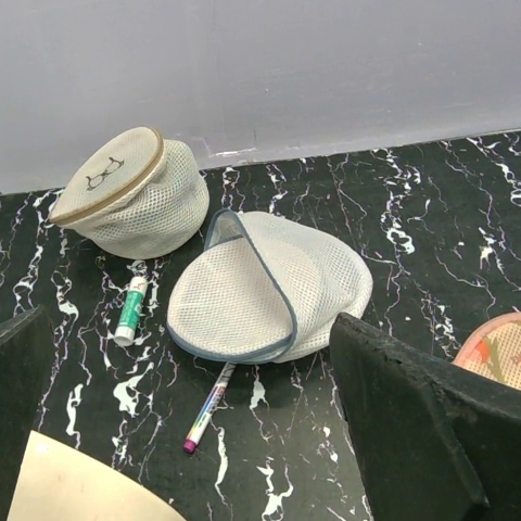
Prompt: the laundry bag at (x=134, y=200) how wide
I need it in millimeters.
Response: Around 173 mm, I'd say.

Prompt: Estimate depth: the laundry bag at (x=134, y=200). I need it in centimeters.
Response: Roughly 51.3 cm.

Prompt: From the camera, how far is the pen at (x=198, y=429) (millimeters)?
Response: That's 408 mm.

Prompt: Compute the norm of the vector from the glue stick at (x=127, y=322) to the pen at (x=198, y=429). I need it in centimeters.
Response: The distance is about 13.6 cm.

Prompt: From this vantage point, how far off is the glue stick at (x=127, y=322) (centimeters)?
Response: I'd estimate 48.8 cm.

